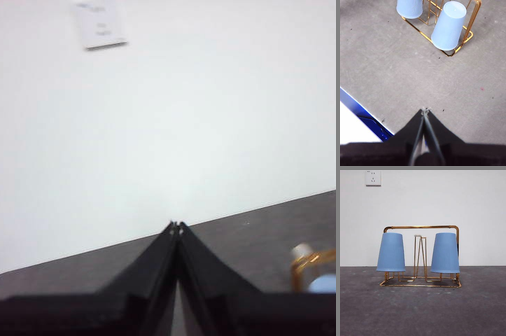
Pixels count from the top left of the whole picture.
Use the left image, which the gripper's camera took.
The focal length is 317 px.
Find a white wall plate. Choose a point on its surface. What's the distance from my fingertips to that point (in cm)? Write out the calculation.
Where the fingertips would meet: pixel (176, 232), depth ~ 13.3 cm
White wall plate: pixel (100, 26), depth ~ 65.9 cm
Forward = object depth - fingertip depth = 65.9 - 13.3 = 52.6 cm
Right of the fingertips ~ -15.7 cm
Down from the fingertips ~ -32.1 cm
Total distance = sqrt(forward**2 + right**2 + down**2) = sqrt(52.6**2 + (-15.7)**2 + (-32.1)**2) = 63.6 cm
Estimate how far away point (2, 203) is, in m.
0.720
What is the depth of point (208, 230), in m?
0.797
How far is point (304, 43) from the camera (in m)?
0.745
